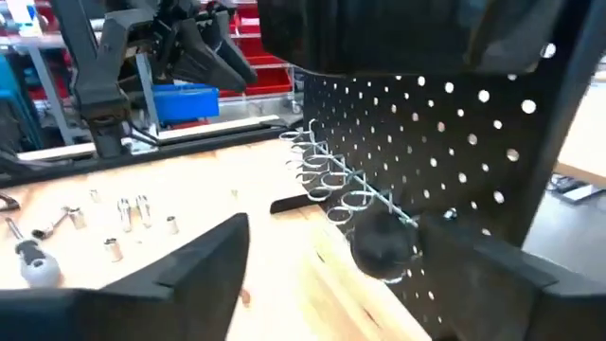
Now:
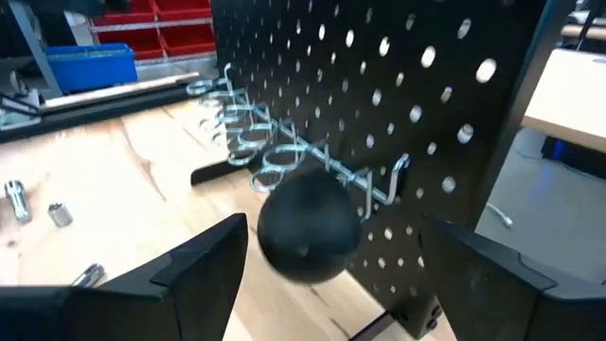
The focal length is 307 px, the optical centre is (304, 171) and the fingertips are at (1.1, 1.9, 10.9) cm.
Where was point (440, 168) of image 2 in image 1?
[481, 220]
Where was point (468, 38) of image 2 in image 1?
[502, 130]
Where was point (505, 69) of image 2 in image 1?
[528, 153]
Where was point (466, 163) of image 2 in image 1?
[500, 219]
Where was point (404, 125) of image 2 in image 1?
[453, 185]
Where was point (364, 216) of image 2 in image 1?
[417, 254]
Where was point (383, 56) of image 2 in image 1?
[440, 131]
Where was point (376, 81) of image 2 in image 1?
[433, 150]
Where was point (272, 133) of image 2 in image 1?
[347, 178]
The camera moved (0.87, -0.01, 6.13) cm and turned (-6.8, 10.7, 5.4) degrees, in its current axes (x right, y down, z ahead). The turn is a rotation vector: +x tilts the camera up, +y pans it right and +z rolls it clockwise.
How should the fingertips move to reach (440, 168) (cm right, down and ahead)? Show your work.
Same point in image 1: (481, 220)
Lens distortion: small
With the camera's turn undone = (481, 220) rotated by (6.8, -10.7, -5.4) degrees = (412, 168)
Parallax in x = 412 − 440 = -28 px
Pixels from centre = 412 − 304 = 108 px
Depth = (focal length × move right − pixels from centre × move ahead) ÷ parallax = (307 × 0.87 − 108 × 6.13) ÷ (-28) = (267.09 − 662.04) ÷ (-28) = -394.95 ÷ (-28) = 14.1 cm
Right of the camera = (x − centre x) × depth ÷ focal length = (440 − 304) × 14.1 ÷ 307 = 6.2 cm
Down from the camera = (y − centre y) × depth ÷ focal length = (168 − 171) × 14.1 ÷ 307 = -0.1 cm
From the fingertips = (right, down, depth) − fingertips = (6.2, -0.1, 14.1) − (1.1, 1.9, 10.9) = (5.1, -2.0, 3.2) cm
Between the fingers? no
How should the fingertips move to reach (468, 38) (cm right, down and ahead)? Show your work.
Same point in image 1: (502, 130)
Lens distortion: small
With the camera's turn undone = (502, 130) rotated by (6.8, -10.7, -5.4) degrees = (427, 83)
Parallax in y = 83 − 38 = 45 px
Pixels from centre = 83 − 171 = -88 px
Depth = (focal length × move down − pixels from centre × move ahead) ÷ parallax = (307 × (-0.01) − (-88) × 6.13) ÷ 45 = (-3.07 − (-539.44)) ÷ 45 = 536.37 ÷ 45 = 11.9 cm
Right of the camera = (x − centre x) × depth ÷ focal length = (468 − 304) × 11.9 ÷ 307 = 6.4 cm
Down from the camera = (y − centre y) × depth ÷ focal length = (38 − 171) × 11.9 ÷ 307 = -5.2 cm
From the fingertips = (right, down, depth) − fingertips = (6.4, -5.2, 11.9) − (1.1, 1.9, 10.9) = (5.3, -7.1, 1.0) cm
Between the fingers? no
